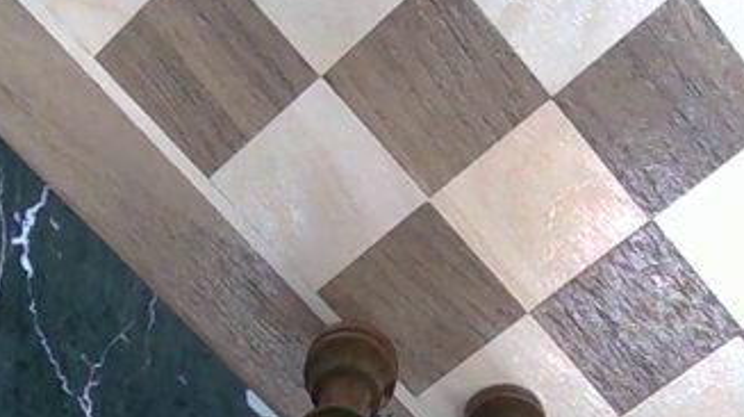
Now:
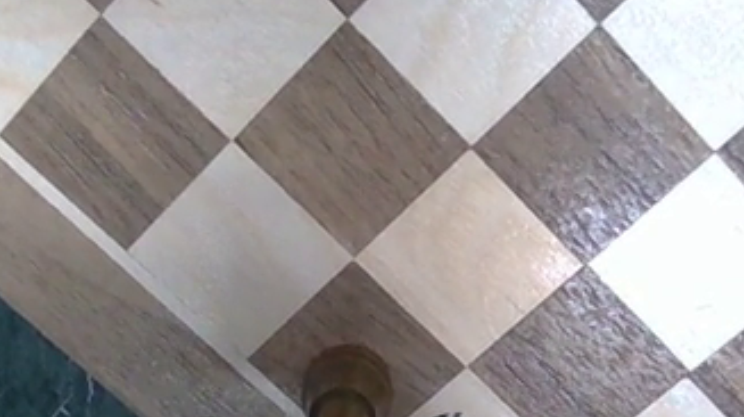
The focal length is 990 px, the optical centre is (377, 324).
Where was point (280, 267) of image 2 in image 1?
[356, 204]
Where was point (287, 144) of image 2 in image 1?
[374, 83]
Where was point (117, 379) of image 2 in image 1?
[187, 304]
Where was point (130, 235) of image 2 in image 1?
[213, 164]
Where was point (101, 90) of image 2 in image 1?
[197, 19]
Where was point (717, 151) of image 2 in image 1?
out of view
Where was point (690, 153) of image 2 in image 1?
out of view
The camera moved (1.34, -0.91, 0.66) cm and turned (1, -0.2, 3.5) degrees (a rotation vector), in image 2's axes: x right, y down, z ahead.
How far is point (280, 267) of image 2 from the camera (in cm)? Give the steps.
Same point in image 1: (356, 204)
Lens distortion: small
With the camera's turn undone = (356, 204) rotated by (-1, 0.2, -3.5) degrees = (353, 223)
Parallax in x = 353 - 280 = 73 px
Pixels from centre = 353 - 377 = -24 px
Depth = (focal length * move right - pixels from centre * move ahead) / parallax = (990 * 1.34 - (-24) * 0.66) / 73 = (1326.6 - (-15.84)) / 73 = 1342.44 / 73 = 18.4 cm
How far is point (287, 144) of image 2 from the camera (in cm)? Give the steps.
Same point in image 1: (374, 83)
Lens distortion: small
With the camera's turn undone = (374, 83) rotated by (-1, 0.2, -3.5) degrees = (363, 102)
Parallax in x = 363 - 287 = 76 px
Pixels from centre = 363 - 377 = -14 px
Depth = (focal length * move right - pixels from centre * move ahead) / parallax = (990 * 1.34 - (-14) * 0.66) / 76 = (1326.6 - (-9.24)) / 76 = 1335.84 / 76 = 17.6 cm
